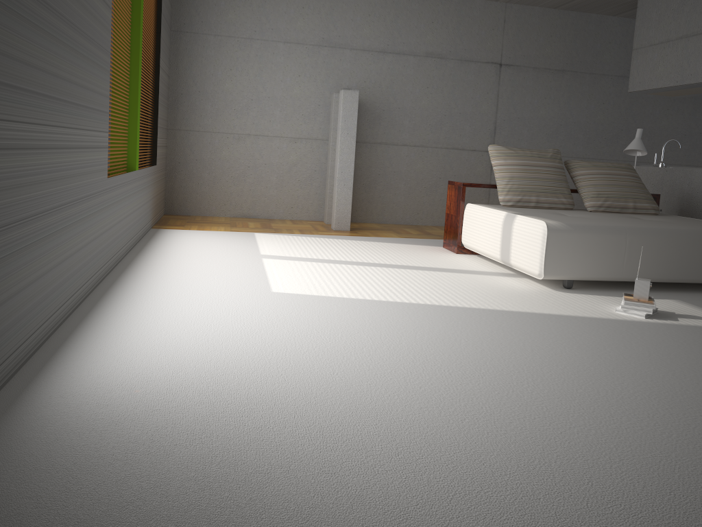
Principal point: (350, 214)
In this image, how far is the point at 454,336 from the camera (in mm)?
3216

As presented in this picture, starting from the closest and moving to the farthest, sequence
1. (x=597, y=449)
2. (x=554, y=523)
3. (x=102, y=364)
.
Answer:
(x=554, y=523) < (x=597, y=449) < (x=102, y=364)

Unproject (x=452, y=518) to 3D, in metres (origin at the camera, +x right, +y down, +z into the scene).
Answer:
(0.27, 0.79, 1.58)

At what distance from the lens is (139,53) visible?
16.7 feet

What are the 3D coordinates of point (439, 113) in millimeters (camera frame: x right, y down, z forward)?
(1217, -1400, 8375)

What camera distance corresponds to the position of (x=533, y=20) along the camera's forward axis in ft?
27.9

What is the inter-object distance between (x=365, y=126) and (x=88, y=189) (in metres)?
5.16

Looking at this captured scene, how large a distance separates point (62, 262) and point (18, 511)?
163cm

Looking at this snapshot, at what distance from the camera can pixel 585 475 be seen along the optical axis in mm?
1844

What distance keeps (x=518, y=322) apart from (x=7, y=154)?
2769 mm

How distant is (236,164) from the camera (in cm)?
791

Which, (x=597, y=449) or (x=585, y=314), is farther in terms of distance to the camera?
(x=585, y=314)

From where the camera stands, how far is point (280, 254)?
5363 mm

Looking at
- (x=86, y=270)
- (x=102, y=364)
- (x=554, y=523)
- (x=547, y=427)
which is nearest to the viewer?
(x=554, y=523)

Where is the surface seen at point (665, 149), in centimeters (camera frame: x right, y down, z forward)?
(474, -99, 913)

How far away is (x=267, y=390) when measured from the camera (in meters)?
2.33

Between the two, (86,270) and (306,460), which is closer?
(306,460)

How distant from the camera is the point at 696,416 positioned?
92.6 inches

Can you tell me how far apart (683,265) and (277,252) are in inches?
132

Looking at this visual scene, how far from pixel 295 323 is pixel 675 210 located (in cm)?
554

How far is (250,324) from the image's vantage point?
3.18 metres

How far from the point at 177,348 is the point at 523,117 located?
7002 millimetres

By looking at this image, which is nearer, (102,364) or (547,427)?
(547,427)
